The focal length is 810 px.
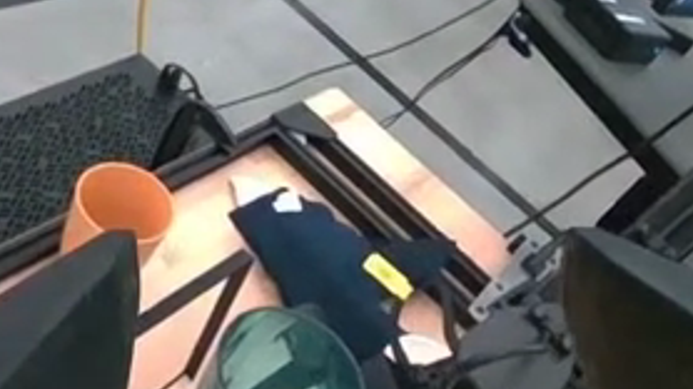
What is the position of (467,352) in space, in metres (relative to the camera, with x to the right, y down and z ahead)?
(0.074, 0.098, 0.519)

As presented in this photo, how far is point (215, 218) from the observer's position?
80.4cm

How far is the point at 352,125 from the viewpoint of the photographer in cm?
102.5

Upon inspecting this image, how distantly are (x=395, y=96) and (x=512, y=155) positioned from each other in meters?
0.486

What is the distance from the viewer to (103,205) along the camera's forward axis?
0.641 meters

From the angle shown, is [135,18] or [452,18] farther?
[452,18]

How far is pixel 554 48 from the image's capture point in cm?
124.2

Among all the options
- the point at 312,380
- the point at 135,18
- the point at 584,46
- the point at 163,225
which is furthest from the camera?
the point at 135,18

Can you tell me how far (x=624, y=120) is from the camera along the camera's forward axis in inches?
44.86

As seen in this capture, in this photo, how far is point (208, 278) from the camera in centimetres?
50.9

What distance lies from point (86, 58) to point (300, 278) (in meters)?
1.657

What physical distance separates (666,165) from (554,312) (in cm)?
64.9

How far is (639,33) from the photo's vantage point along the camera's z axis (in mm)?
1224

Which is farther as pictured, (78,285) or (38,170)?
(38,170)

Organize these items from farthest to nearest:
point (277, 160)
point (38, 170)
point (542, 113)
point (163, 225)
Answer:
point (542, 113)
point (38, 170)
point (277, 160)
point (163, 225)

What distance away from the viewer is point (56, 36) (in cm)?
220.4

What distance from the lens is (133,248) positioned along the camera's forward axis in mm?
102

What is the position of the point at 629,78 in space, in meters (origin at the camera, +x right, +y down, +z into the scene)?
(0.413, -0.172, 1.209)

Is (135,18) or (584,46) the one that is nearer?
(584,46)

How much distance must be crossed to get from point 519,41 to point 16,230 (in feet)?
2.803

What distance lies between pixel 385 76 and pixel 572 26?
1715 mm

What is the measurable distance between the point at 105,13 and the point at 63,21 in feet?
0.522

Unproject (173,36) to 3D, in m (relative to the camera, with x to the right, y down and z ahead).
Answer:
(-0.552, -0.503, 2.502)
